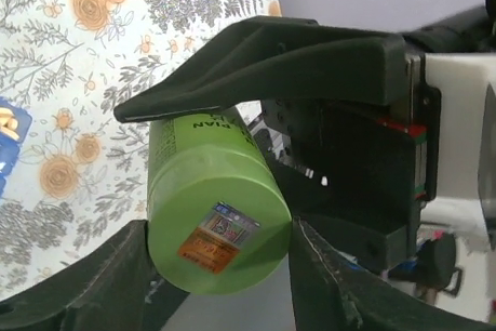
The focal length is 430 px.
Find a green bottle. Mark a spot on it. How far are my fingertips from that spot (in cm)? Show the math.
Where the fingertips would meet: pixel (218, 229), depth ≈ 14.9 cm
Green bottle: pixel (217, 211), depth ≈ 13.6 cm
Ahead = object depth - fingertip depth = 13.6 - 14.9 = -1.3 cm
Right of the fingertips ≈ 0.0 cm
Down from the fingertips ≈ -0.7 cm
Straight-line distance = √(ahead² + right² + down²) = √((-1.3)² + 0.0² + (-0.7)²) = 1.5 cm
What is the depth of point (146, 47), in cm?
48.2
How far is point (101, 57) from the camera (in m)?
0.43
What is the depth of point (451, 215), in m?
0.46
